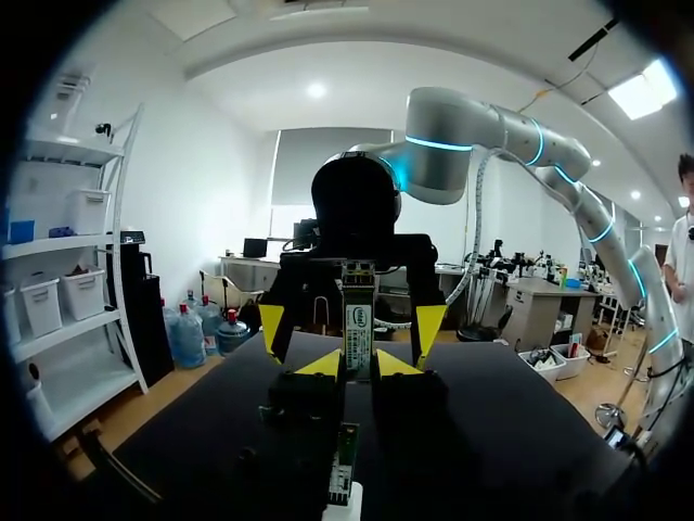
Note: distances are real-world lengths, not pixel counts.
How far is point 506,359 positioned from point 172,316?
191.9 centimetres

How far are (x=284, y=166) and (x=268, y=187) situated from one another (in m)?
0.371

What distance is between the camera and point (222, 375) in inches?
13.23

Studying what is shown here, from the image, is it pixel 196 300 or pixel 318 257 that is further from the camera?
pixel 196 300

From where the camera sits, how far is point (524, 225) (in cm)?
249.2

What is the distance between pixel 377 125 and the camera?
8.607ft

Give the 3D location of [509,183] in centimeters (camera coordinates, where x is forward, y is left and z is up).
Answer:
(249.3, -208.0, 112.1)

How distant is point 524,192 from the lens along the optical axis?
96.86 inches

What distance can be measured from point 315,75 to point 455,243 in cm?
252.4

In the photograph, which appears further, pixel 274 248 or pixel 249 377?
pixel 274 248

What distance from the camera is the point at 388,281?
9.061ft

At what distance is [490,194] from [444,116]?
297.1 cm

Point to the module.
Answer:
(359, 315)

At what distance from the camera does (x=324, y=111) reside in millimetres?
2293

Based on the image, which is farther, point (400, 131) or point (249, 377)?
point (400, 131)

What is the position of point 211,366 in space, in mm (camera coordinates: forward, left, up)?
(1353, 1108, -766)

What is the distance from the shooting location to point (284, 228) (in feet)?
9.735

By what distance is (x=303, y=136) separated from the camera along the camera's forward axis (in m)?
2.806
